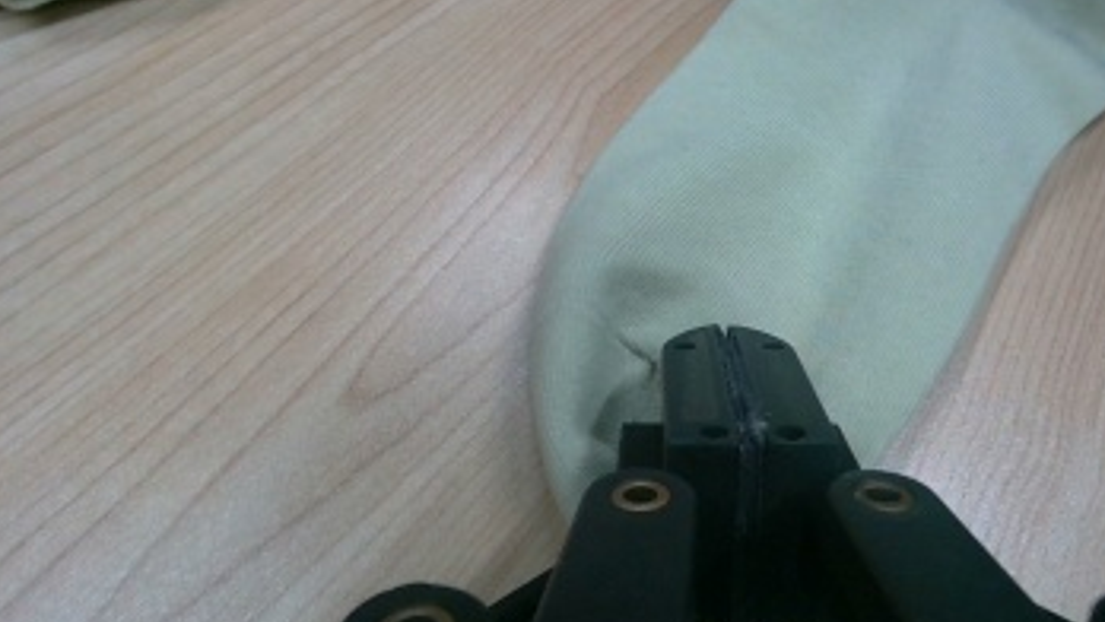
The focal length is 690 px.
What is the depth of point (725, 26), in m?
0.159
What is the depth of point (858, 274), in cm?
12.1
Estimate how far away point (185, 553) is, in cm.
9.2
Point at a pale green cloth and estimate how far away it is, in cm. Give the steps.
Position in the image: (804, 198)
Endpoints: (641, 109), (964, 329)
Size in pixels = √((964 - 641)² + (329 - 109)²) = 391 px
Real size ≈ 7.6 cm
Distance = focal length × real size / size in pixels = 690 × 7.6 / 391 = 13.4 cm
